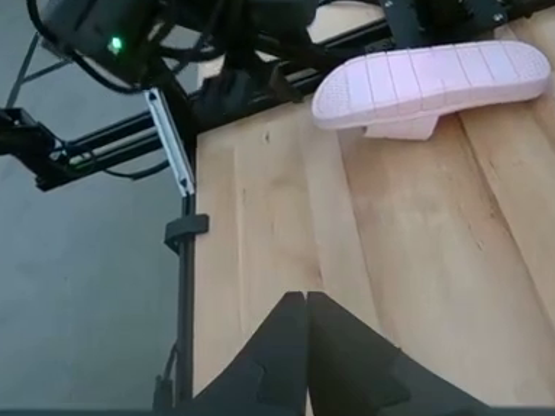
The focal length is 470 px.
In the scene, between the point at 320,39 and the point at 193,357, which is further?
the point at 320,39

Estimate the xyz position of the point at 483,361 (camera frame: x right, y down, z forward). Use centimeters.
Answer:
(17.2, 12.9, 39.2)

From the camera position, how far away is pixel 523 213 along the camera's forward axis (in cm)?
45.0

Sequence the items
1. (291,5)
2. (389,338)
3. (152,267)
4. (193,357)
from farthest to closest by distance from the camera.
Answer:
1. (152,267)
2. (193,357)
3. (389,338)
4. (291,5)

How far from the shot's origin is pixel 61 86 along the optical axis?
9.624 feet

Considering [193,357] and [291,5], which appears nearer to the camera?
[291,5]

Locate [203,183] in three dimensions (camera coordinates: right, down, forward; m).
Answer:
(-0.100, -0.033, 0.637)

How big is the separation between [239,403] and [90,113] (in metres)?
2.821

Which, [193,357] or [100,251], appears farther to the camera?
[100,251]

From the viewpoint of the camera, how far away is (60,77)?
118.27 inches

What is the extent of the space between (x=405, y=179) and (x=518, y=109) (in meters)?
0.142

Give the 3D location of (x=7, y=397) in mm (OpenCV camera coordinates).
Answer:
(-1004, 706, 1683)

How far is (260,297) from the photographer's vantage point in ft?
1.656

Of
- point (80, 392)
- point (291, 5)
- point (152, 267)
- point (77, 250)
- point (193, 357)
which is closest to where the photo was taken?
point (291, 5)

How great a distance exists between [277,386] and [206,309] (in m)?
0.475

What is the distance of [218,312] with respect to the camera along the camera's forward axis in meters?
0.513

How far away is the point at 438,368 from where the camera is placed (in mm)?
401

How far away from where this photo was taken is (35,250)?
209.3 cm

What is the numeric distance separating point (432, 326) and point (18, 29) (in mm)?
4270

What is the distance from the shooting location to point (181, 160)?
25.03 inches

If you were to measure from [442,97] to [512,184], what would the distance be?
0.113 metres

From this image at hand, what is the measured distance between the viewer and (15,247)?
2.155 m

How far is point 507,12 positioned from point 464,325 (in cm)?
39.5
